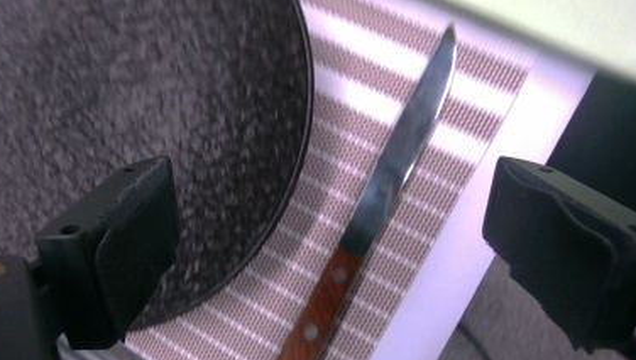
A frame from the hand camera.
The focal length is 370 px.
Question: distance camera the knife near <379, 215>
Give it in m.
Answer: 0.159m

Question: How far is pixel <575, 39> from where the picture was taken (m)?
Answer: 0.150m

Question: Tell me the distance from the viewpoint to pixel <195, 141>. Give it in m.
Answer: 0.167m

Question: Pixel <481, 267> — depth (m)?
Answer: 0.155m

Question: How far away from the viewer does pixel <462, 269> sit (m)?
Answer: 0.156m

